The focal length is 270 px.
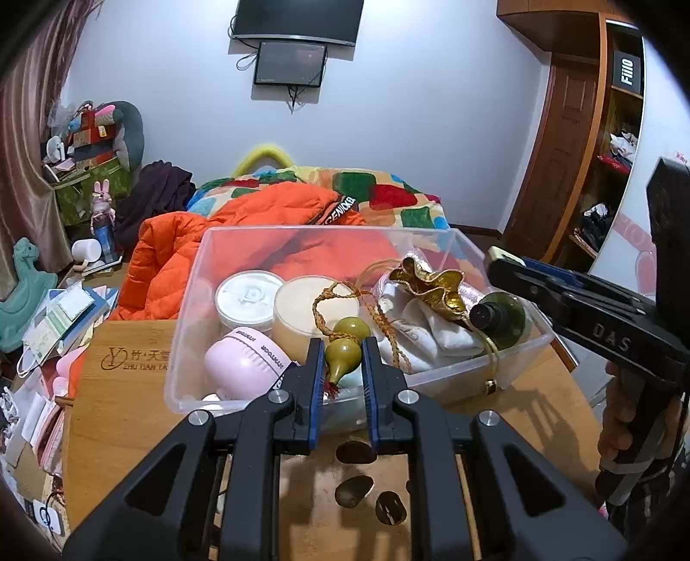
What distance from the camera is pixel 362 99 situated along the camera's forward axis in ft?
4.650

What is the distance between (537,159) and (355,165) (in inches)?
64.23

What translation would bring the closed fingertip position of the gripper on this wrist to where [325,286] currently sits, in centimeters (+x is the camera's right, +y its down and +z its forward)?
(-1.3, -3.0, 4.5)

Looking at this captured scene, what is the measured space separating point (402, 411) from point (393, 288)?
4.85 inches

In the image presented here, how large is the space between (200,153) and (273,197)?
1.499 meters

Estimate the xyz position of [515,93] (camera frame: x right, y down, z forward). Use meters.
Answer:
(1.424, -1.544, 1.456)

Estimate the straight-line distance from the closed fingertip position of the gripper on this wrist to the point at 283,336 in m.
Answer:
0.037

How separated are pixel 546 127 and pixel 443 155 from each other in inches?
42.43

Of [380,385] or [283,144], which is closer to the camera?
[380,385]

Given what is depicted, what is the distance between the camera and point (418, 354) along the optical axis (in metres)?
0.149

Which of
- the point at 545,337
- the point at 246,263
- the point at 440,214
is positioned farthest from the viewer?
the point at 440,214

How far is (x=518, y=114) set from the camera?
158.4 centimetres

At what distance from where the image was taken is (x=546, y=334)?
16.1 centimetres

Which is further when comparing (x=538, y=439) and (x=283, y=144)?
(x=283, y=144)

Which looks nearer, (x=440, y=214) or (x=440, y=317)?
(x=440, y=317)

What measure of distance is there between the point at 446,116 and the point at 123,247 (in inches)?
80.95

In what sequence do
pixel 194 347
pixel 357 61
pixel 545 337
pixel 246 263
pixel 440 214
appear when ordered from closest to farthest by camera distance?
1. pixel 194 347
2. pixel 545 337
3. pixel 246 263
4. pixel 440 214
5. pixel 357 61

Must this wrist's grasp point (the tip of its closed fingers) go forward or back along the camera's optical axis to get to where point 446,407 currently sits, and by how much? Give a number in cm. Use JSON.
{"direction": "forward", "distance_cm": 5.7}

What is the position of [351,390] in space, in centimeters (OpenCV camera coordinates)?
(0.3, 5.2, 11.6)

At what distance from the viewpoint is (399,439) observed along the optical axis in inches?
2.47

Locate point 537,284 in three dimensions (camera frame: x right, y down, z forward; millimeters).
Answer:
(109, 3, 121)

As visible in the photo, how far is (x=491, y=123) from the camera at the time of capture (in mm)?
1630

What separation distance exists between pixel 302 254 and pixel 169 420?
0.184 meters

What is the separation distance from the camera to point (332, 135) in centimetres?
154.6

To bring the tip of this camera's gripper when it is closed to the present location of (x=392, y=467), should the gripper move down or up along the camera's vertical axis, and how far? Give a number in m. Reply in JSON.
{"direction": "down", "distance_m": 0.094}

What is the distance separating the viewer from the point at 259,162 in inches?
60.18

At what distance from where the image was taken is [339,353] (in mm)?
107
